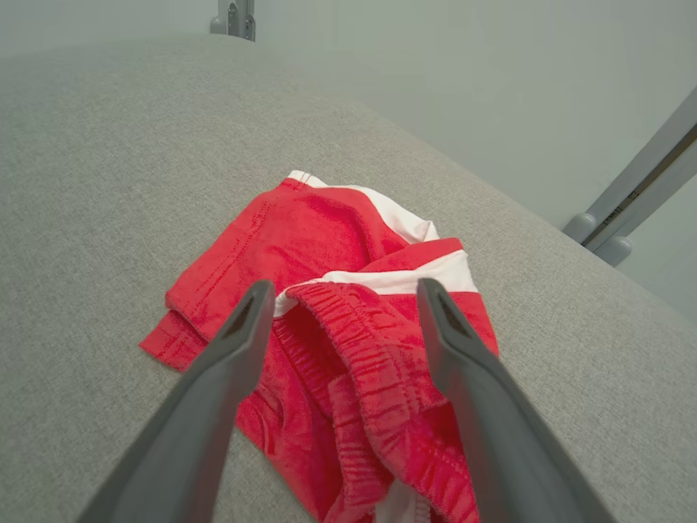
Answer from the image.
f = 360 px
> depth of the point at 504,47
0.633 m.
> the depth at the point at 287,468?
0.157 m.
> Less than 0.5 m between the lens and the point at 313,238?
Yep.
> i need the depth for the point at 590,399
0.230 m.
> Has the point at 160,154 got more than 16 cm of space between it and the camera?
Yep.
